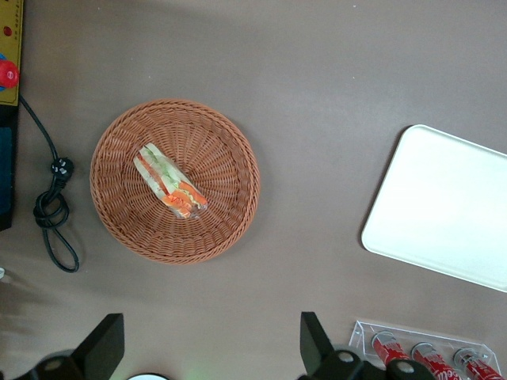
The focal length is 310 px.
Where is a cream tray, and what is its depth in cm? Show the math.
Location: (443, 202)
Edge pixels: (431, 270), (470, 141)
Size in the image = √((470 - 431)² + (270 - 141)²) = 135 px
True size ≈ 26.8 cm
Depth = focal length · true size / size in the image = 310 · 26.8 / 135 = 61.5 cm
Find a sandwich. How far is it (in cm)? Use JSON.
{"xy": [169, 180], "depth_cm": 49.0}
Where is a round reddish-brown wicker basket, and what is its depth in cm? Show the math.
Location: (230, 150)
Edge pixels: (90, 181), (259, 181)
Size in the image = 259 - 90 = 169 px
True size ≈ 28.8 cm
Depth = focal length · true size / size in the image = 310 · 28.8 / 169 = 52.8 cm
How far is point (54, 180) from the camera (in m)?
0.531
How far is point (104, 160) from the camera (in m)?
0.524
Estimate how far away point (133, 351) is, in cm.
63.9
